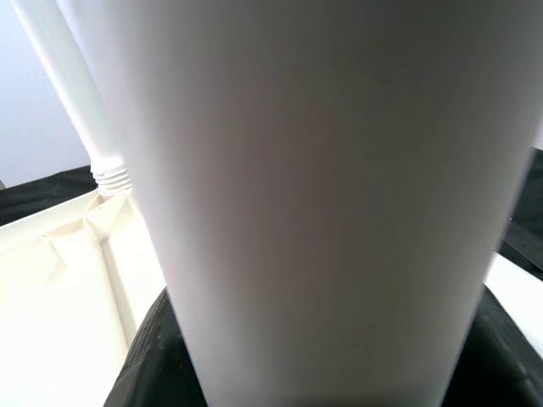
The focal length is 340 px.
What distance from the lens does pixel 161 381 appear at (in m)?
0.057

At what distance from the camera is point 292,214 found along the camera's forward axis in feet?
0.159

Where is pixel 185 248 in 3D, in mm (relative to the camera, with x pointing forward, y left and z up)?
(57, 14, -8)

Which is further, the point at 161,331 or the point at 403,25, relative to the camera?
the point at 161,331

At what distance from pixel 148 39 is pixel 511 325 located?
0.245ft

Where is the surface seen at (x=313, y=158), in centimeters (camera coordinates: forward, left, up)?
(4.5, -0.5, 0.5)

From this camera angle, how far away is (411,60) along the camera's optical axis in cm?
4.1

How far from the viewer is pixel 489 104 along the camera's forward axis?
44 mm

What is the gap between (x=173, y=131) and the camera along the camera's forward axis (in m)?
0.048

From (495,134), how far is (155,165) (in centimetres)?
4.8

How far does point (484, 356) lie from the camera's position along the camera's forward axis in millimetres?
60

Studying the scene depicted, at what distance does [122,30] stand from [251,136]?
22mm

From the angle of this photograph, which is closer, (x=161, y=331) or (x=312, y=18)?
(x=312, y=18)

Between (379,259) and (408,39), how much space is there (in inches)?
1.17

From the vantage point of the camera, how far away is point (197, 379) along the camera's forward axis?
64 millimetres

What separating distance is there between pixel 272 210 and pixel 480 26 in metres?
0.034

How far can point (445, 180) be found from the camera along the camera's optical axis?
4.7 centimetres

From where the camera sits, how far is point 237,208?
0.049 metres

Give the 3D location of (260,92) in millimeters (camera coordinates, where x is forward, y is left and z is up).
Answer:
(43, 1, 13)
